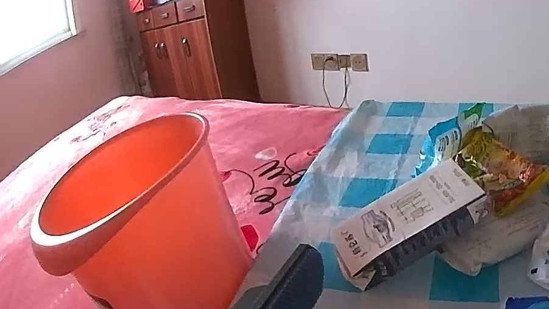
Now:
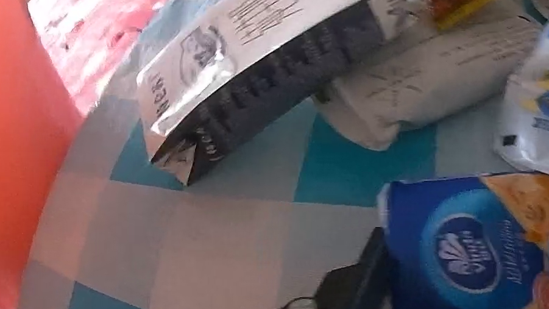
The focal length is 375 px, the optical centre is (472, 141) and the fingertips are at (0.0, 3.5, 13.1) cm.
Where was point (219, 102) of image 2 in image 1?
[396, 251]
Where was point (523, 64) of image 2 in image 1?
[541, 233]
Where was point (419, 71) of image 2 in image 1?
[490, 238]
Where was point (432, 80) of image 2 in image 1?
[497, 243]
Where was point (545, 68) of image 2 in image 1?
out of view
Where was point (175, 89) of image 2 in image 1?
[364, 242]
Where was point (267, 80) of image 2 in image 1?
[421, 242]
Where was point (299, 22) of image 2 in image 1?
[433, 216]
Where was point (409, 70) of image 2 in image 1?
[485, 237]
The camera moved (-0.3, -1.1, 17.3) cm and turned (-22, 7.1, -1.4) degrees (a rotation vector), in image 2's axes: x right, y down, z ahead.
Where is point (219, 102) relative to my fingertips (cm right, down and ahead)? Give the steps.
In image 1: (396, 251)
Lens distortion: too large to triangulate
Estimated depth ~ 12.1 cm
Right of the camera ~ -9.9 cm
Down from the camera ~ -1.5 cm
From the fingertips = (right, down, depth) - fingertips = (-9.9, -1.5, 12.1) - (0.0, 3.5, 13.1) = (-9.9, -5.0, -1.0) cm
Is that point where the fingertips would close? no
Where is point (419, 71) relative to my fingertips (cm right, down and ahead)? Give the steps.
In image 1: (490, 238)
Lens distortion: too large to triangulate
Estimated depth ~ 16.0 cm
Right of the camera = (x - centre x) * depth / focal length = (419 - 472) * 16.0 / 375 = -2.3 cm
Down from the camera = (y - centre y) * depth / focal length = (71 - 141) * 16.0 / 375 = -3.0 cm
From the fingertips = (right, down, depth) - fingertips = (-2.3, -3.0, 16.0) - (0.0, 3.5, 13.1) = (-2.3, -6.5, 2.9) cm
Is that point where the fingertips would close? no
